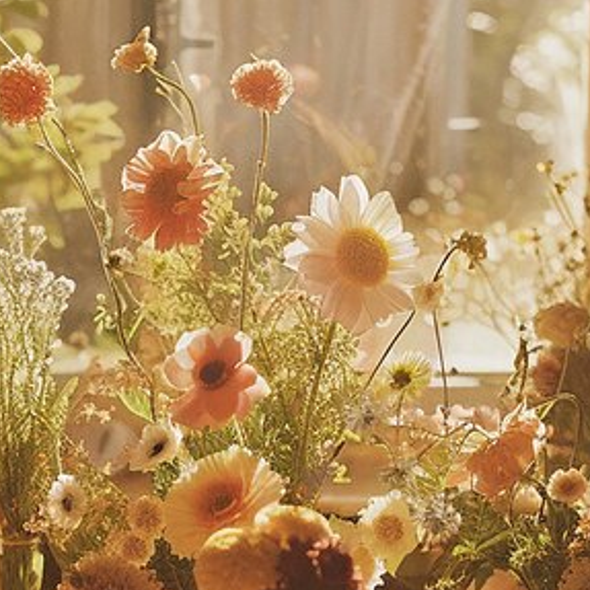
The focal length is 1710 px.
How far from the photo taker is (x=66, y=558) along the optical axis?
1.61 meters

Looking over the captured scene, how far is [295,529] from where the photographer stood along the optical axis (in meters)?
1.33

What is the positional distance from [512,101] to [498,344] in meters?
0.35

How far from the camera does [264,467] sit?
56.5 inches

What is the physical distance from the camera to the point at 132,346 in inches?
64.5

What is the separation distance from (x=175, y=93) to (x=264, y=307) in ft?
2.54

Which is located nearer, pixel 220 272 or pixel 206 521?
pixel 206 521

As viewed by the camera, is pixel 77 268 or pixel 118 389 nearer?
pixel 118 389

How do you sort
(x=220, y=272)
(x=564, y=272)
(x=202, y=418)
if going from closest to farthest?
(x=202, y=418) < (x=220, y=272) < (x=564, y=272)

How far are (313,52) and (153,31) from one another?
0.22m

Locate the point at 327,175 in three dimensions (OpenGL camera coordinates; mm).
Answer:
(45, 165, -2382)

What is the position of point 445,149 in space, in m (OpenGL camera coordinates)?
(0.21, 0.20, -2.41)

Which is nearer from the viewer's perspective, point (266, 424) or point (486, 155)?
point (266, 424)

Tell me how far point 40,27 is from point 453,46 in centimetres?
57

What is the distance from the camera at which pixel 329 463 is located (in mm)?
1625

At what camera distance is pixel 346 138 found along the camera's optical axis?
7.82 ft

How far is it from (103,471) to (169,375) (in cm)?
22

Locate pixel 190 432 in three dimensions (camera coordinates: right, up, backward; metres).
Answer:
(-0.10, -0.13, -1.62)

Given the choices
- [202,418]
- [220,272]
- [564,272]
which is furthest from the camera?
[564,272]

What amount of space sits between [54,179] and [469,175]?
58cm

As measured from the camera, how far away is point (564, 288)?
236cm

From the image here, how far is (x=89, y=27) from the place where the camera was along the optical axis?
2.35 metres

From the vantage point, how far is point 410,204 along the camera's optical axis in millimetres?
2396
